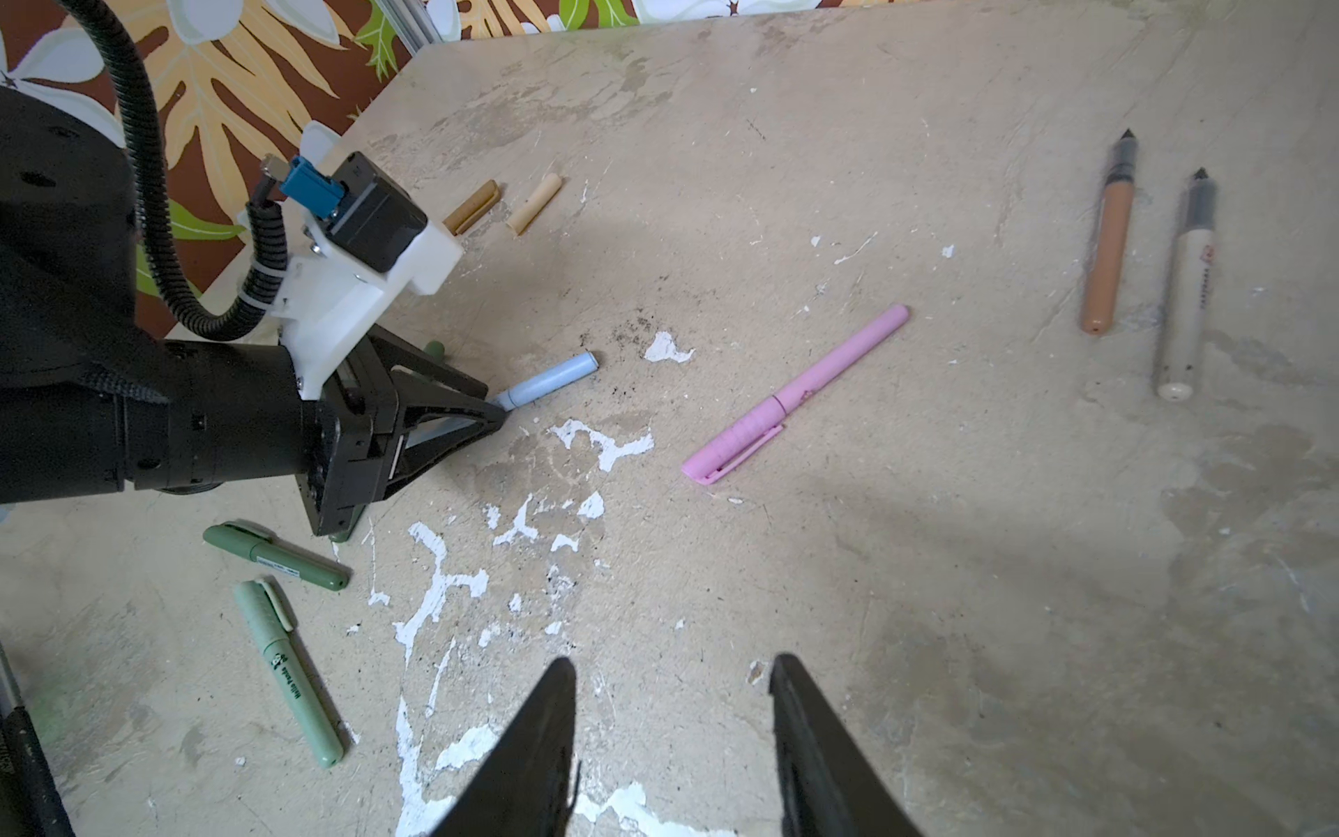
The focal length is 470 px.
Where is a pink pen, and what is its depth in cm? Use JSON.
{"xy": [760, 425], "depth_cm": 23.3}
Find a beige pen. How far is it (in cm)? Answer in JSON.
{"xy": [1188, 291], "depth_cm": 20.1}
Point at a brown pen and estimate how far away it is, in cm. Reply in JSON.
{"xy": [1118, 196], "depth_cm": 22.9}
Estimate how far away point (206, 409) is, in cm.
18.2
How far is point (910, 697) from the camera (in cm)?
17.9
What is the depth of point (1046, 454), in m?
0.200
